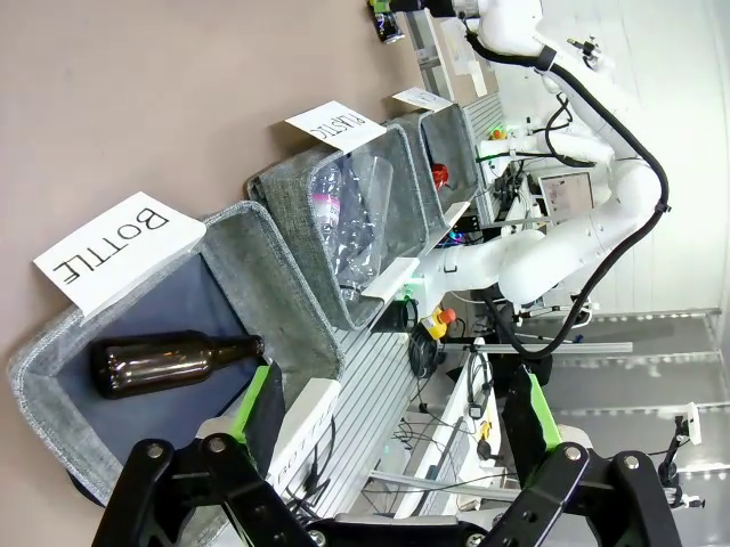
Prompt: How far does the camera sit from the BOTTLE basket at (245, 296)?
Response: 0.46 m.

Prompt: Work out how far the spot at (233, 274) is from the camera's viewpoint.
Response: 0.45 m.

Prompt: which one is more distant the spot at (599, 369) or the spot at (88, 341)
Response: The spot at (599, 369).

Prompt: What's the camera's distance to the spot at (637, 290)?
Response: 3.07 m.

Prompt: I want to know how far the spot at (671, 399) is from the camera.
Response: 2.34 m.

